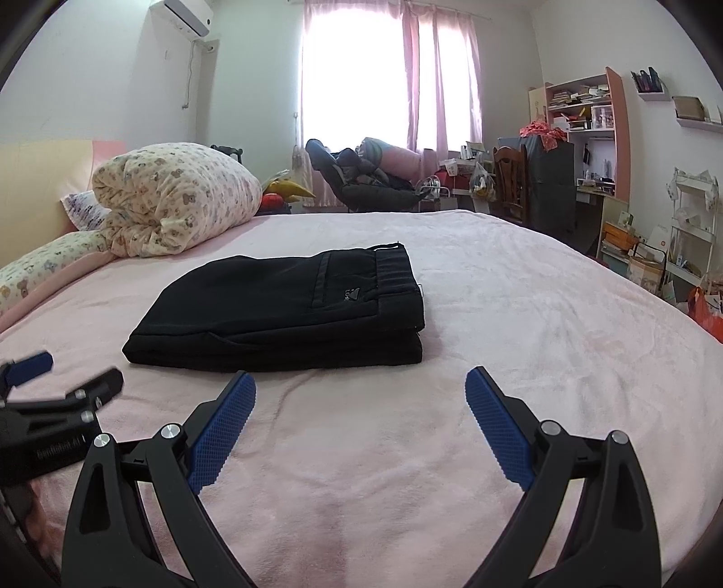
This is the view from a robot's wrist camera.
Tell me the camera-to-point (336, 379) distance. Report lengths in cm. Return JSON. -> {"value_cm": 23.8}
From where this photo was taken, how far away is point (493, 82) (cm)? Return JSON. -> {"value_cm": 198.3}
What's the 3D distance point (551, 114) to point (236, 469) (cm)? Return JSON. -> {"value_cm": 328.9}
